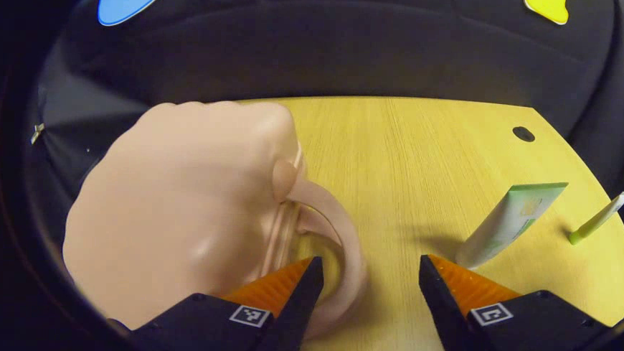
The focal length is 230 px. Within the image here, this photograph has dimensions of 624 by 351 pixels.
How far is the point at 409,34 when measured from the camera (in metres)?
0.305

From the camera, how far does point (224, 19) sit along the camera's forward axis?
0.311 m

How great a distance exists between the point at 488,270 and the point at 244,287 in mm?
260

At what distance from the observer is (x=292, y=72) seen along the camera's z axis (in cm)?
42.8

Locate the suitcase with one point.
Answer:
(183, 208)

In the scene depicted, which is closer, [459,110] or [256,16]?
[256,16]

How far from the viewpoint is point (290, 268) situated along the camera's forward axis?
13.6 centimetres

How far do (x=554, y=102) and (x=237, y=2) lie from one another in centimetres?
81.5

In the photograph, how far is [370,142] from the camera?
0.378 meters

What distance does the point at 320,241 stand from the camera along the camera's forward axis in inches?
9.64

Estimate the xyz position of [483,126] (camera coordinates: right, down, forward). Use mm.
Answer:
(345, -110, 363)

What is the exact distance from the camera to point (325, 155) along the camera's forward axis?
37.1cm

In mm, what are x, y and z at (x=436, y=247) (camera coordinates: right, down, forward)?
(142, 103, 233)

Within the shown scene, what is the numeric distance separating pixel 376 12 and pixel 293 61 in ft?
0.626

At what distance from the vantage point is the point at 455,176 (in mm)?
300

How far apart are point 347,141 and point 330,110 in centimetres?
11.0

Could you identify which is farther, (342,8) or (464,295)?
(342,8)

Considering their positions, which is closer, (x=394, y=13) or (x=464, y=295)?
(x=464, y=295)
